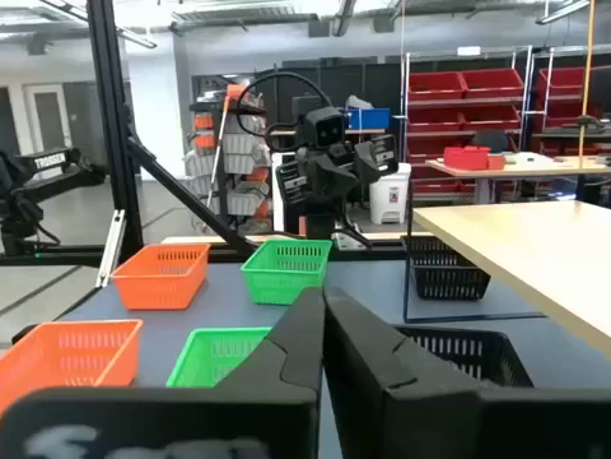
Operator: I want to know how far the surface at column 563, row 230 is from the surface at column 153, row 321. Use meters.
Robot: 0.48 m
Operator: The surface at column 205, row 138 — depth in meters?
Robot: 2.74 m
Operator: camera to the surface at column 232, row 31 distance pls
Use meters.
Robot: 4.37 m
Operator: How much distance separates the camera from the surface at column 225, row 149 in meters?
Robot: 2.70 m
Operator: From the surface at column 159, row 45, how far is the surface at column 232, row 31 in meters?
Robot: 0.78 m
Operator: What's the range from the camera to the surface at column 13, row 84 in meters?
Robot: 3.82 m
